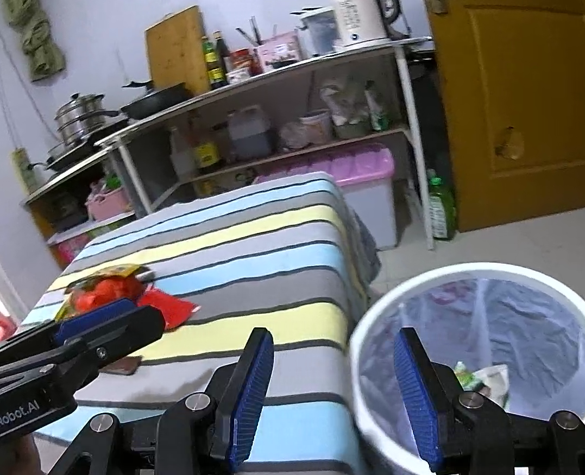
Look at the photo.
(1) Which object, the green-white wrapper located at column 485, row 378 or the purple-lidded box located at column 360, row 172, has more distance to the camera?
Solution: The purple-lidded box.
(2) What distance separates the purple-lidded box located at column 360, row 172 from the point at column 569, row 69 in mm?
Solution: Around 888 mm.
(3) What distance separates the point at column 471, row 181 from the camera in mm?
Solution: Around 1044 mm.
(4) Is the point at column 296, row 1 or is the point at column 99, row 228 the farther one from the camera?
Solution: The point at column 99, row 228.
